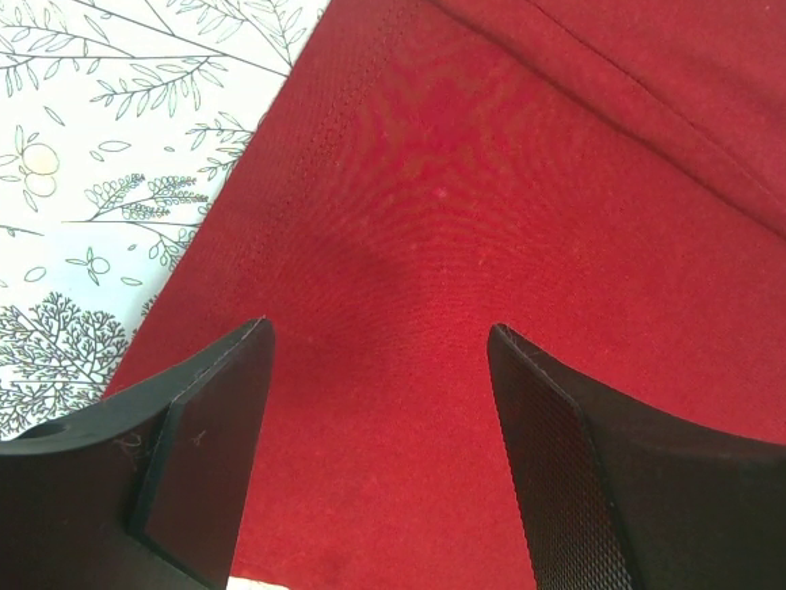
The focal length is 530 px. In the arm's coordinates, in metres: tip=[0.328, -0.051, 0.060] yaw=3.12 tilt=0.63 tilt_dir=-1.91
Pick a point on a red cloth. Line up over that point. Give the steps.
Red cloth: at (556, 139)
Spot straight below the gripper: (349, 284)
Gap right in the image ≈ 0.075 m
Gap up in the image ≈ 0.051 m
Image right, in the arm's axes = (cos(yaw), sin(yaw)) = (cos(3.12), sin(3.12)) = (-1.000, 0.022)
Image up, in the arm's axes = (-sin(yaw), cos(yaw)) = (-0.022, -1.000)
Move = gap right * image right + gap up * image up = 0.075 * (-1.000, 0.022) + 0.051 * (-0.022, -1.000) = (-0.076, -0.049) m
Target = tip + move = (0.328, -0.051) + (-0.076, -0.049) = (0.252, -0.100) m
Distance to move = sqrt((-0.076)^2 + (-0.049)^2) = 0.090 m
Lined up to begin with (within 0.02 m)? 0.090 >= 0.02, so no
